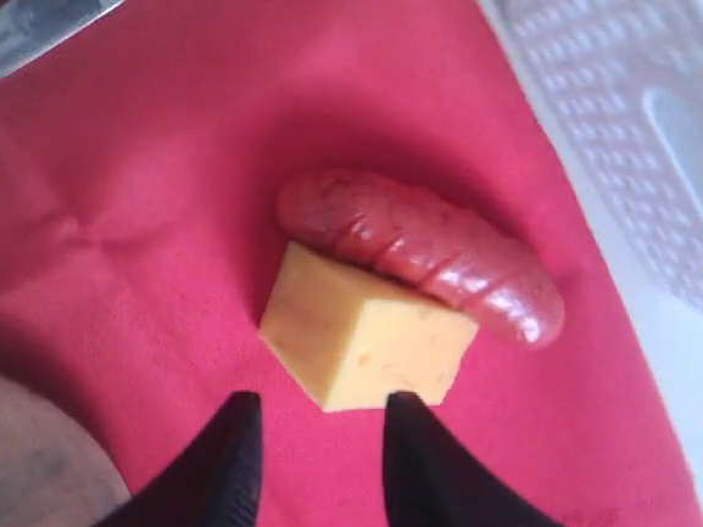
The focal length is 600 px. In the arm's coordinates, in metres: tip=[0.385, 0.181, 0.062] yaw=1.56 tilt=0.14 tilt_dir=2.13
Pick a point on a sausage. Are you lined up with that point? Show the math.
Sausage: pixel (378, 224)
Where the gripper would land: (303, 339)
Error right in the image ~ 0.021 m
Error up in the image ~ 0.031 m
Image right, in the arm's axes = (cos(yaw), sin(yaw)) = (cos(1.56), sin(1.56)) = (0.011, 1.000)
Image up, in the arm's axes = (-sin(yaw), cos(yaw)) = (-1.000, 0.011)
Move = error right * image right + error up * image up = 0.021 * (0.011, 1.000) + 0.031 * (-1.000, 0.011) = (-0.031, 0.021) m
New position = tip + move = (0.385, 0.181) + (-0.031, 0.021) = (0.354, 0.202) m
Length of the move = sqrt((-0.031)**2 + 0.021**2) = 0.037 m
Lined up (within 0.02 m)? 0.037 >= 0.02, so no
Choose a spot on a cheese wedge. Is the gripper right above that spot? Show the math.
Cheese wedge: pixel (356, 335)
Where the gripper would land: (303, 339)
Error right in the image ~ 0.012 m
Error up in the image ~ 0.006 m
Image right, in the arm's axes = (cos(yaw), sin(yaw)) = (cos(1.56), sin(1.56)) = (0.011, 1.000)
Image up, in the arm's axes = (-sin(yaw), cos(yaw)) = (-1.000, 0.011)
Move = error right * image right + error up * image up = 0.012 * (0.011, 1.000) + 0.006 * (-1.000, 0.011) = (-0.006, 0.012) m
New position = tip + move = (0.385, 0.181) + (-0.006, 0.012) = (0.379, 0.193) m
Length of the move = sqrt((-0.006)**2 + 0.012**2) = 0.013 m
Lined up (within 0.02 m)? 0.013 < 0.02, so yes
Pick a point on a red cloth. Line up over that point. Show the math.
Red cloth: pixel (107, 237)
Where the gripper would land: (303, 339)
Error right in the image ~ -0.056 m
Error up in the image ~ 0.023 m
Image right, in the arm's axes = (cos(yaw), sin(yaw)) = (cos(1.56), sin(1.56)) = (0.011, 1.000)
Image up, in the arm's axes = (-sin(yaw), cos(yaw)) = (-1.000, 0.011)
Move = error right * image right + error up * image up = -0.056 * (0.011, 1.000) + 0.023 * (-1.000, 0.011) = (-0.024, -0.056) m
New position = tip + move = (0.385, 0.181) + (-0.024, -0.056) = (0.361, 0.125) m
Length of the move = sqrt((-0.024)**2 + (-0.056)**2) = 0.061 m
Lined up before moving (within 0.02 m)? 0.061 >= 0.02, so no
